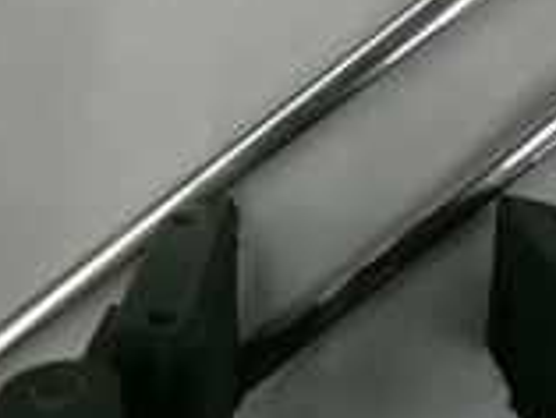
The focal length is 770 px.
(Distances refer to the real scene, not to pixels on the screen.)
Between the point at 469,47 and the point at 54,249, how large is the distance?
0.214 feet

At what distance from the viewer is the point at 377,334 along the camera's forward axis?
11.1 centimetres

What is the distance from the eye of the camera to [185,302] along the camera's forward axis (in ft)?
0.244

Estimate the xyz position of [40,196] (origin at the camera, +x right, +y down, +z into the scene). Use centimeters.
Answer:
(-3.4, -0.2, 11.1)

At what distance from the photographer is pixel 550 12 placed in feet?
0.345

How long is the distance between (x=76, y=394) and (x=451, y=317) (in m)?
0.060

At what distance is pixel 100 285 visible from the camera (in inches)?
4.40

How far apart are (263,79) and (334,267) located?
1.12 inches

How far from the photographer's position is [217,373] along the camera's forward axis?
0.079 m

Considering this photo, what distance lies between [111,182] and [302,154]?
0.090ft

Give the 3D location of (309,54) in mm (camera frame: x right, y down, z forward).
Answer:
(5, -22, 107)

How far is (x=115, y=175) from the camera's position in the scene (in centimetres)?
11.0

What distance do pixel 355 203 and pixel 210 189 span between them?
0.021m

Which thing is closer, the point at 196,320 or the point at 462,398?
the point at 196,320

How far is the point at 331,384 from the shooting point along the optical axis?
0.366 feet

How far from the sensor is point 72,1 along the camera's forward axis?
108mm

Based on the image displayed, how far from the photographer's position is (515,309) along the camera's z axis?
0.086m

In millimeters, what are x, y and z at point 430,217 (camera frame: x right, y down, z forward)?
(22, 1, 109)

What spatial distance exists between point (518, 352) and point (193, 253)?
3.8 cm

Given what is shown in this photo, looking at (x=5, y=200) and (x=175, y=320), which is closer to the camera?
(x=175, y=320)
